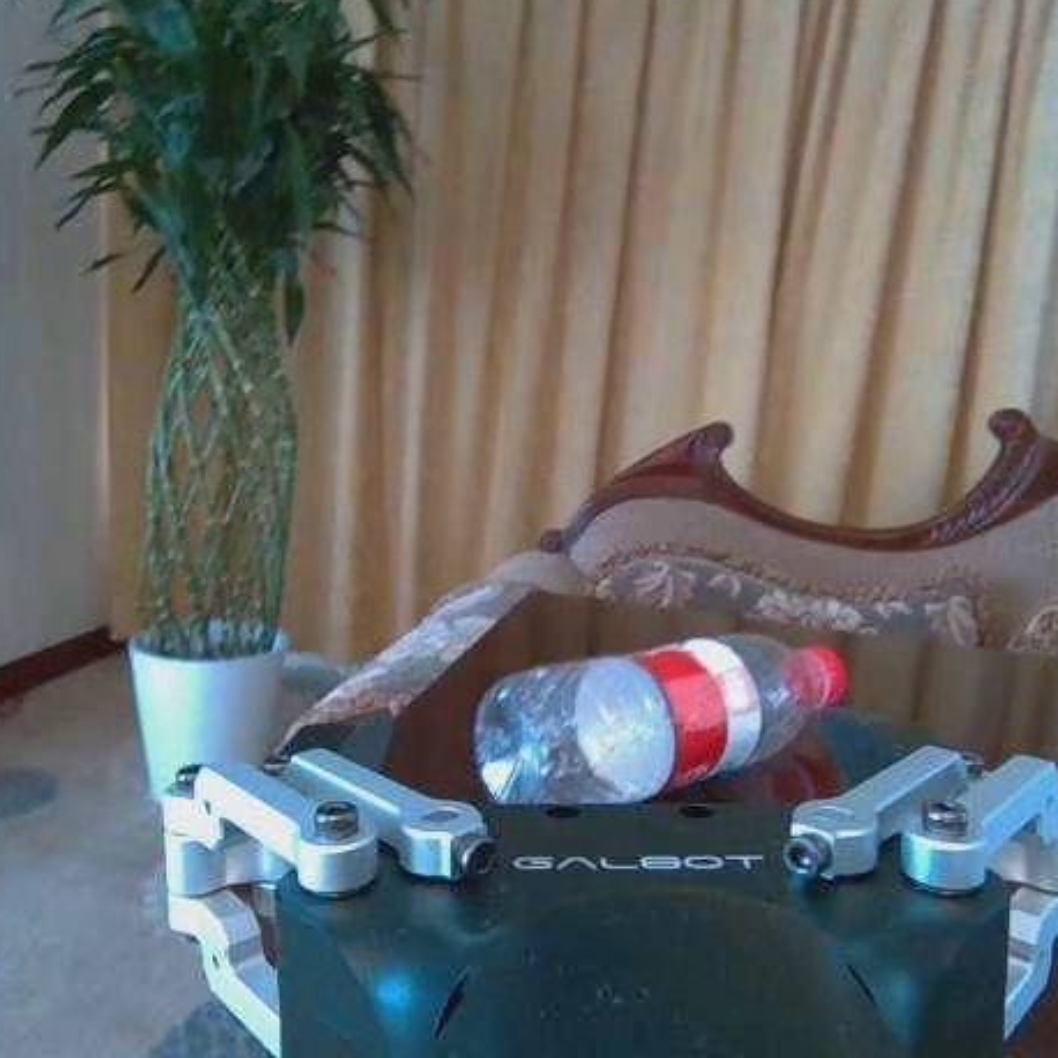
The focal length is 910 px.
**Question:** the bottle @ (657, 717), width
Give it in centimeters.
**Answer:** 6.0 centimeters

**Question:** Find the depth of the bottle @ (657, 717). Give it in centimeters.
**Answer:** 37.6 centimeters

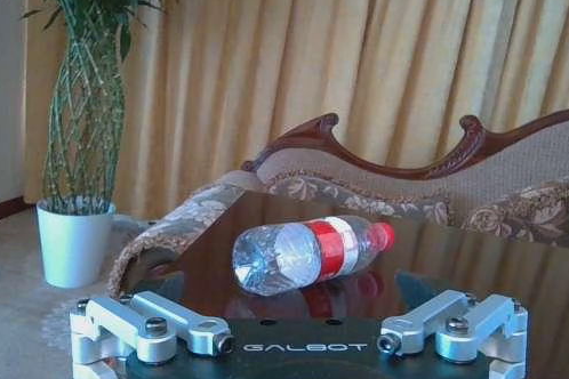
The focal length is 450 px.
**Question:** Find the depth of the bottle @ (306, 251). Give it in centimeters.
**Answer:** 41.8 centimeters

